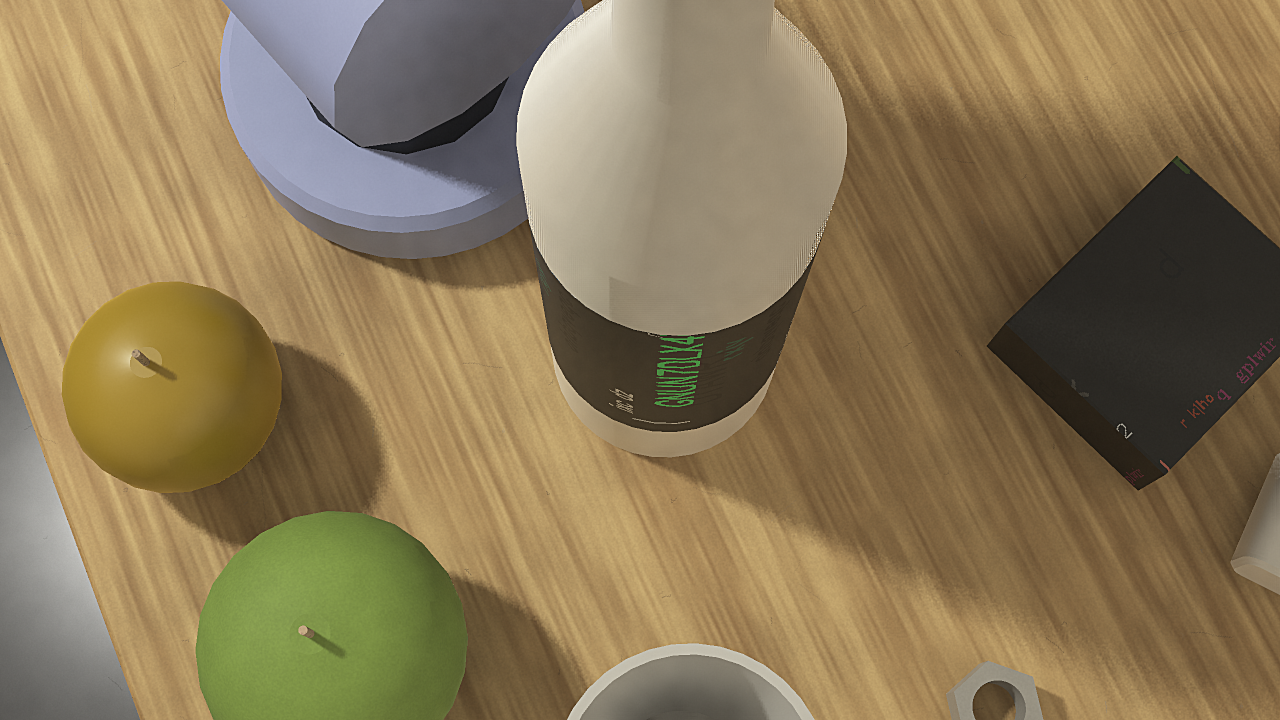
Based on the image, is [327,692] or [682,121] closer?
[682,121]

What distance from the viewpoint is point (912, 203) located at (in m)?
0.563

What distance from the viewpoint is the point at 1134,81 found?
1.889 feet

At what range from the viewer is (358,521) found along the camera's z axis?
0.478 meters

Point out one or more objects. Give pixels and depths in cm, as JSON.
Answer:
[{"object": "box", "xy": [1152, 325], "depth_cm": 52.2}]

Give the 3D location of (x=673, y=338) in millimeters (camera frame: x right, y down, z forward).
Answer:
(8, -5, 397)

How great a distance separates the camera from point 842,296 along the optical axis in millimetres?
554

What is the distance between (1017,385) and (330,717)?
252 mm

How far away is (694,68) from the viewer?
0.300 m

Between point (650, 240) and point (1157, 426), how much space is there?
0.237 meters

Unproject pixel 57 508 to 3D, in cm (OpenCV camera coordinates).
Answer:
(-44.0, 11.2, 121.6)

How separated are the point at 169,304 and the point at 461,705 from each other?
15.7 centimetres

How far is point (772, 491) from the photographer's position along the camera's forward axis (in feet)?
1.761

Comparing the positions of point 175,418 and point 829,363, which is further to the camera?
point 829,363

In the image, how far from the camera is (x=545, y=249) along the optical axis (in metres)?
0.386

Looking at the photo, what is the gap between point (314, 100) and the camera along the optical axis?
0.423 meters

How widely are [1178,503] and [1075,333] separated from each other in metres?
0.070

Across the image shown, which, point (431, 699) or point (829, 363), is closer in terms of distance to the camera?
point (431, 699)
